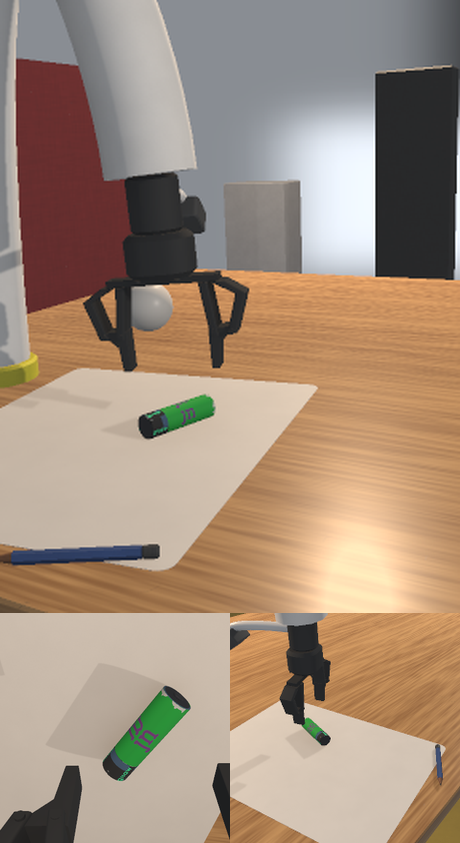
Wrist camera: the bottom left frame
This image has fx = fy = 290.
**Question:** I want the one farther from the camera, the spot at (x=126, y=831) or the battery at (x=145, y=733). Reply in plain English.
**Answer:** Of the spot at (x=126, y=831) and the battery at (x=145, y=733), the camera is farther from the spot at (x=126, y=831).

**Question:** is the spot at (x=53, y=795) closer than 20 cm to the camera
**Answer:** no

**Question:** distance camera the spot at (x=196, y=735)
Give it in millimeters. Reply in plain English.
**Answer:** From the lens, the spot at (x=196, y=735) is about 204 mm away.

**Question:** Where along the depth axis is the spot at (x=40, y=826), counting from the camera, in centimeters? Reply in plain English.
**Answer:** The distance between the lens and the spot at (x=40, y=826) is 12.1 cm.

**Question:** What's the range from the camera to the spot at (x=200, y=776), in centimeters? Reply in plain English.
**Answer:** From the lens, the spot at (x=200, y=776) is about 22.9 cm away.

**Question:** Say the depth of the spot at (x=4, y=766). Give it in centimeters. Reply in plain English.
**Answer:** In this image, the depth of the spot at (x=4, y=766) is roughly 21.5 cm.

